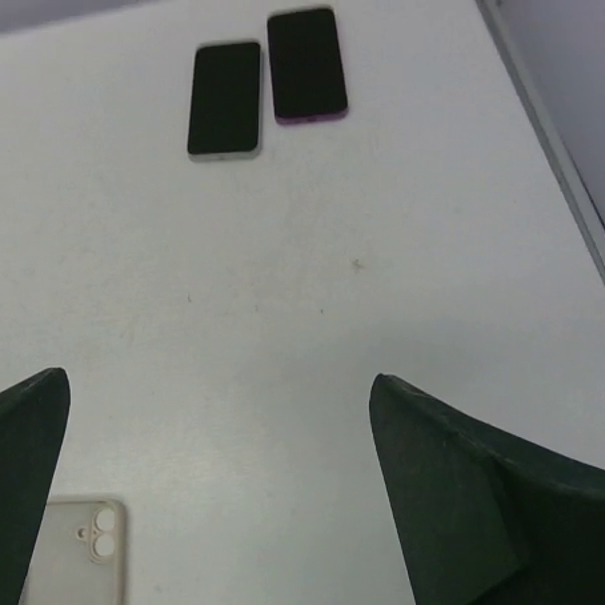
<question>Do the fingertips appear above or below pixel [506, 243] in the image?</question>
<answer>Below.</answer>
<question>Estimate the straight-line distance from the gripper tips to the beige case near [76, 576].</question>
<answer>30 centimeters.</answer>
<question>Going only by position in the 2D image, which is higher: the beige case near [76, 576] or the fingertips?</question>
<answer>The fingertips.</answer>
